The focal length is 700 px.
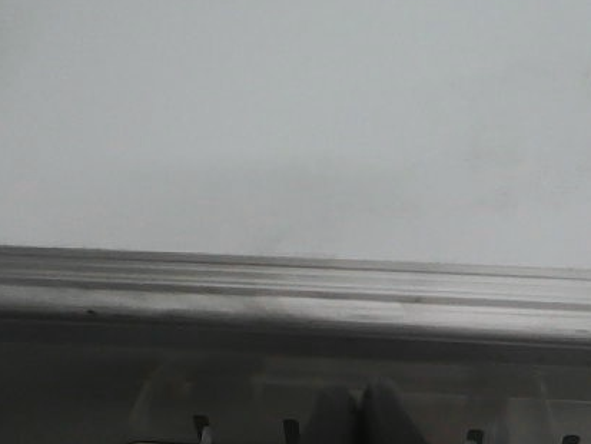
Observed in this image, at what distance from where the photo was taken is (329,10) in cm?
20.2

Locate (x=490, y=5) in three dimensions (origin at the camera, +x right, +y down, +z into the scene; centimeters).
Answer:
(5.4, -6.0, 19.4)

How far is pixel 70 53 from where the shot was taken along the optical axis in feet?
0.703

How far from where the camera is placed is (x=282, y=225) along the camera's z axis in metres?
0.196

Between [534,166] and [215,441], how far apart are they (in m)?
0.212

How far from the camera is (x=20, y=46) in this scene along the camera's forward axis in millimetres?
217

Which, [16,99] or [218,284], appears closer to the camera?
[218,284]

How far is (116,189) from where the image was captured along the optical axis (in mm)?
207

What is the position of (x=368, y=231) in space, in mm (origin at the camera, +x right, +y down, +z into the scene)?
(20, 3, 191)

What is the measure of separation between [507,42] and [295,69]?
0.060m

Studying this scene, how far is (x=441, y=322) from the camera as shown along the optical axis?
18.2cm

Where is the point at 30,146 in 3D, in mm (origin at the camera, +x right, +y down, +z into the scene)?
(-76, -21, 213)

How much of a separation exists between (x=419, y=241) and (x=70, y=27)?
119 mm

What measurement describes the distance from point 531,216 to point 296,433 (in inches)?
6.99

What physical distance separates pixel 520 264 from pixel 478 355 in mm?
28

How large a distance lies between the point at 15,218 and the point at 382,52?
11.5 cm

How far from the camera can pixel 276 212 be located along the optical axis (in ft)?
0.647

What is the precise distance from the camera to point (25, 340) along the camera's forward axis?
0.706 ft

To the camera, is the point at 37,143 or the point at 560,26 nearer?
the point at 560,26

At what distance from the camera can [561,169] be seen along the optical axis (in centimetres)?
18.5
